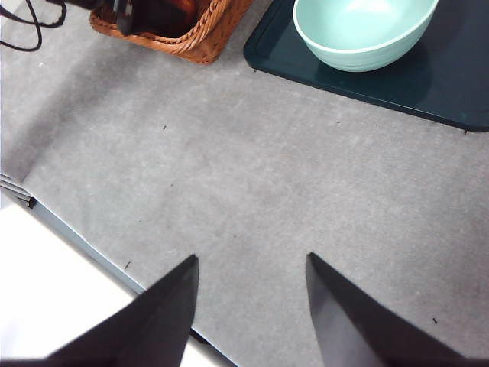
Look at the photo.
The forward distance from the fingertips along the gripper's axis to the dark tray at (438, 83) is 0.206 m.
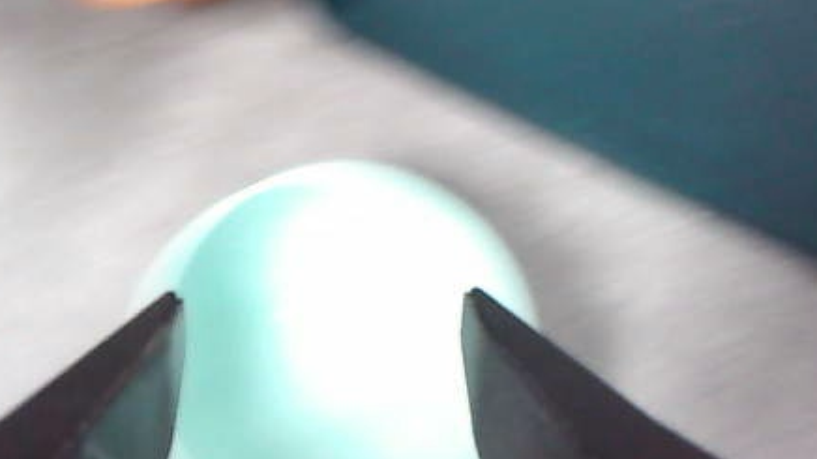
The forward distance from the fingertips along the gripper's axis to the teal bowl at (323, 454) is 0.127 m.
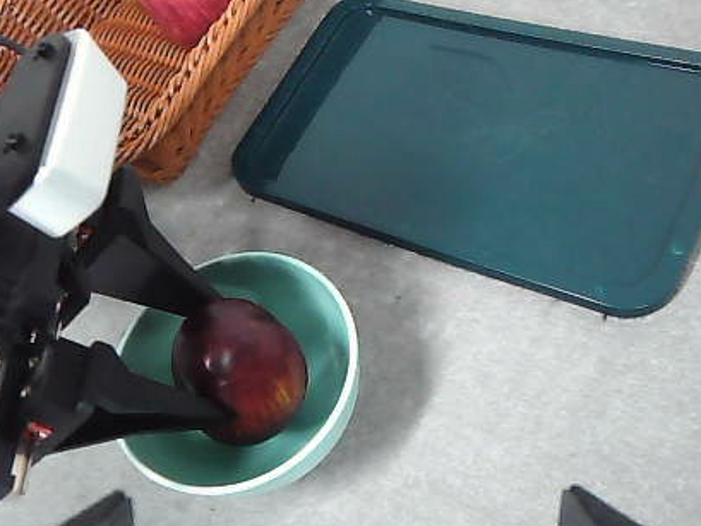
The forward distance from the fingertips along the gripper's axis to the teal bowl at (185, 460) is 0.214 m.
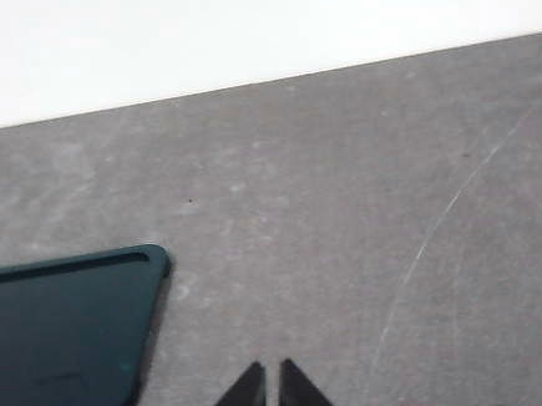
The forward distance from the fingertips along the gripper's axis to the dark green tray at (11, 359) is 0.178 m.
